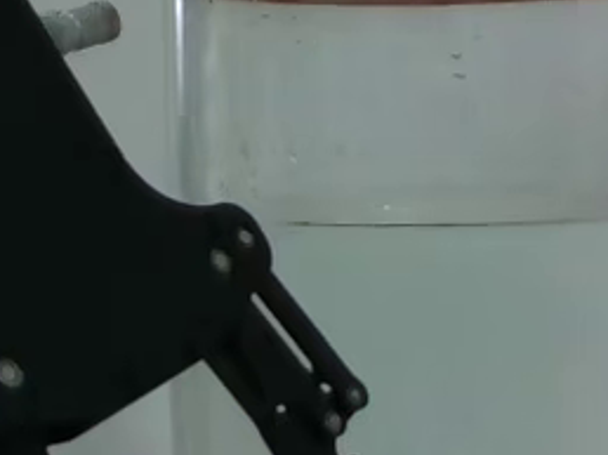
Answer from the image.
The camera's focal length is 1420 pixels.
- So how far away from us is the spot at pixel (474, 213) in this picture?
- I'd estimate 34.1 centimetres.
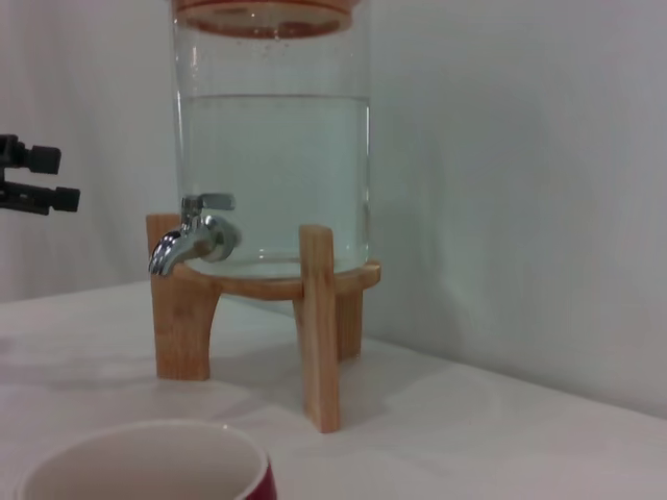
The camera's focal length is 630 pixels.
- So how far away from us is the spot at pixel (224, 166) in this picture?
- I'd estimate 45.0 centimetres.
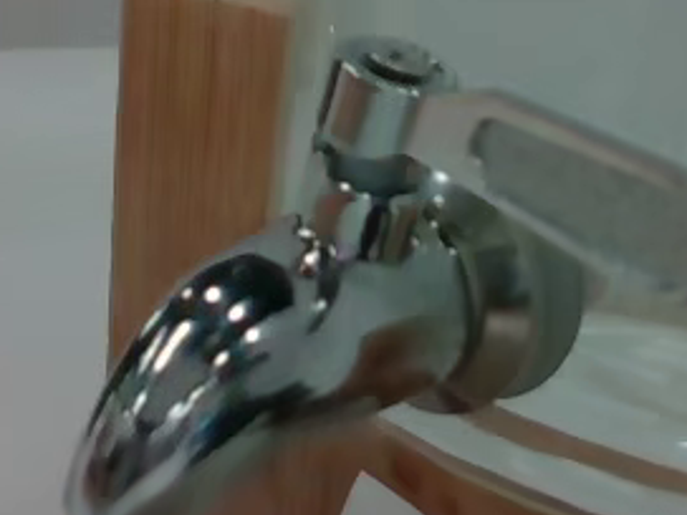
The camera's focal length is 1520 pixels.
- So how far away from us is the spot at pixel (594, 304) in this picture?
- I'd estimate 21.4 centimetres.
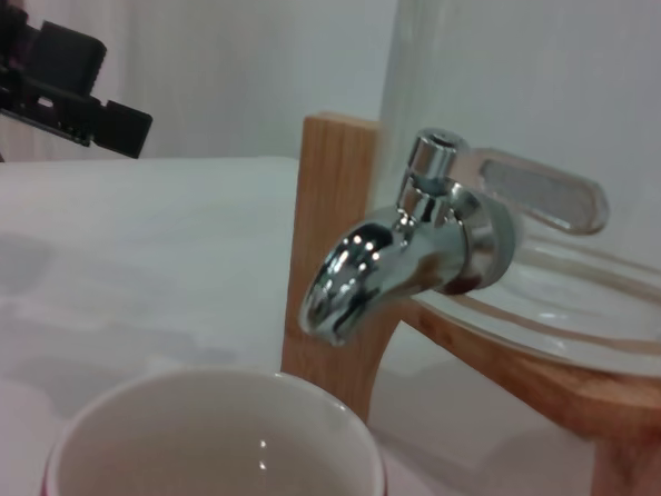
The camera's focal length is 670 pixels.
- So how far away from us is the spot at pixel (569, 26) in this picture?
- I'd estimate 17.6 centimetres.
